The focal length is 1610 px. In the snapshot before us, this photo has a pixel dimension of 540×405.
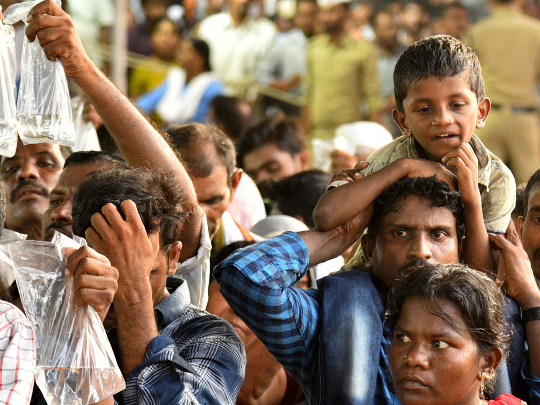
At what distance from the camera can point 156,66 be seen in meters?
18.0

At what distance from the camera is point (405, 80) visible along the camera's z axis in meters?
5.43

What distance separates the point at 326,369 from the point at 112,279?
104cm

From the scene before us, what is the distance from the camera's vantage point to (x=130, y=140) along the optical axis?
5.20 m

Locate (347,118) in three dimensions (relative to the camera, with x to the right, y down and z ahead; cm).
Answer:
(83, -90, 1727)

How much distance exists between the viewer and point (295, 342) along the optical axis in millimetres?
4767

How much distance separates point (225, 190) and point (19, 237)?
47.2 inches

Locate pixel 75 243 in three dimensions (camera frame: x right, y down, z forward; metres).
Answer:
(-0.49, 0.10, 4.08)

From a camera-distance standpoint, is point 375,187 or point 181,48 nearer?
point 375,187

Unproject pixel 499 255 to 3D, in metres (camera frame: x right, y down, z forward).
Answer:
(0.74, 0.17, 5.21)

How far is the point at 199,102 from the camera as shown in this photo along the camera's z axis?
15441 mm

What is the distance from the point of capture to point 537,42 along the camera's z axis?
15792 mm

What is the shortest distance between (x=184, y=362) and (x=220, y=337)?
341 mm

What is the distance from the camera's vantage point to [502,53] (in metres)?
15.8

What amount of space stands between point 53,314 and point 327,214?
1.34m

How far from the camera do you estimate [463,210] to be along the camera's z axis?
5.04 metres

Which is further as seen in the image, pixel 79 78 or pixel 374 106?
pixel 374 106

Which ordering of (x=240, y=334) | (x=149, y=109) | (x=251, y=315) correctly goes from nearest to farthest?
(x=251, y=315)
(x=240, y=334)
(x=149, y=109)

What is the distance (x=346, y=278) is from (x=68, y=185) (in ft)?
4.17

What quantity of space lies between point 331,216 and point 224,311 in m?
1.31

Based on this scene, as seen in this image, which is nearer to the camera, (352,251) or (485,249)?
(485,249)

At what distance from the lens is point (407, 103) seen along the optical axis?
5.40 m

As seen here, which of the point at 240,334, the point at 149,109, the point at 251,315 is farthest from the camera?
the point at 149,109
